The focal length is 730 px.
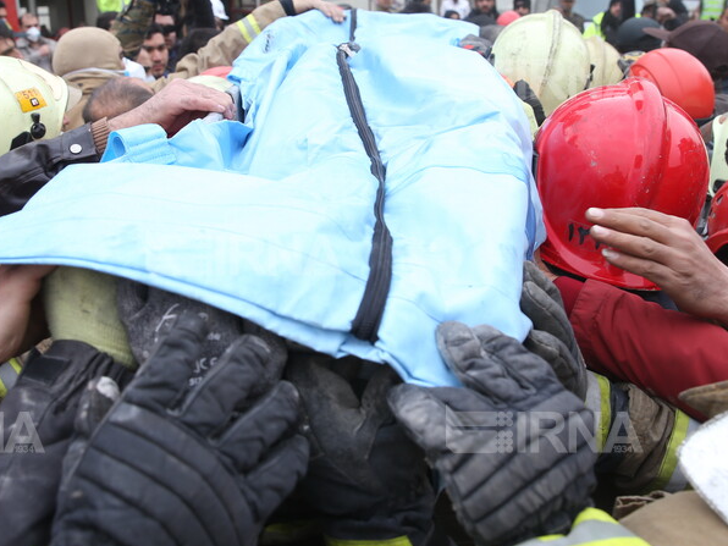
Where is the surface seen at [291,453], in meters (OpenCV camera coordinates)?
(-0.13, 0.31, 1.27)

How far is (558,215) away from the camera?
87.6 inches

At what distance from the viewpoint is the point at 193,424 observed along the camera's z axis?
1.16m

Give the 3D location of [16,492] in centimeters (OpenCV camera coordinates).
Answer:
(-55, 35, 116)

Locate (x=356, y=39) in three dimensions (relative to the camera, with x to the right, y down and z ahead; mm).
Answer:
(-32, -896, 2754)

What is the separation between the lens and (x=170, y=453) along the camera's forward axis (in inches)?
43.7

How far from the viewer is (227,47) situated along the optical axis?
4024 millimetres

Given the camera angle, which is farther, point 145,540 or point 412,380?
point 412,380

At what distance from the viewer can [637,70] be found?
3.91 m

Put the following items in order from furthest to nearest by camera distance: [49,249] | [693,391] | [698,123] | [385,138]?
[698,123] → [385,138] → [693,391] → [49,249]

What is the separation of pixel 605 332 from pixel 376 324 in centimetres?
82

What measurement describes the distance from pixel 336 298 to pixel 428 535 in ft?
1.68

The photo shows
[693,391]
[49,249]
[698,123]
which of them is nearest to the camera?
[49,249]

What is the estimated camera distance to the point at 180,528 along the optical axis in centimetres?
108

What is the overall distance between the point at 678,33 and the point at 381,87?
3828 millimetres

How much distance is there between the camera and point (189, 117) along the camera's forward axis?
2418 mm

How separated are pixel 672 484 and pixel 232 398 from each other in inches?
45.2

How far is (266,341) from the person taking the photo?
1349 millimetres

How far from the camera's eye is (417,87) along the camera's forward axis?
2081 mm

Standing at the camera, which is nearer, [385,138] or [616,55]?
[385,138]

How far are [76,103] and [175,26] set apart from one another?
3237 millimetres

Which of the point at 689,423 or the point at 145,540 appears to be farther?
the point at 689,423

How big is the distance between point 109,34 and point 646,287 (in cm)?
380
